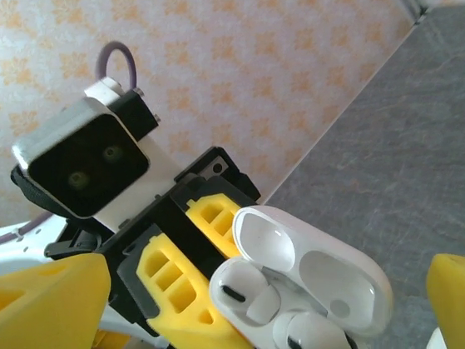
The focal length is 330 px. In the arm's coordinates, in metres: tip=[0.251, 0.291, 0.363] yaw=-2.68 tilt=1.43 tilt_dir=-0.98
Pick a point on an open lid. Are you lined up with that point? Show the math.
Open lid: at (329, 271)
Where the gripper would land if it went straight down: (301, 290)
Gap right in the image: about 0.011 m
Gap up in the image: about 0.002 m
Image right, in the arm's axes = (cos(yaw), sin(yaw)) = (cos(-2.68), sin(-2.68)) = (-0.895, -0.445)
Image up, in the arm's axes = (-sin(yaw), cos(yaw)) = (0.445, -0.895)
Move = gap right * image right + gap up * image up = 0.011 * (-0.895, -0.445) + 0.002 * (0.445, -0.895) = (-0.009, -0.007) m
Target = tip + move = (0.251, 0.291) + (-0.009, -0.007) = (0.242, 0.284) m
Distance to move = sqrt((-0.009)^2 + (-0.007)^2) = 0.011 m
Lined up (within 0.02 m)? 0.011 < 0.02, so yes
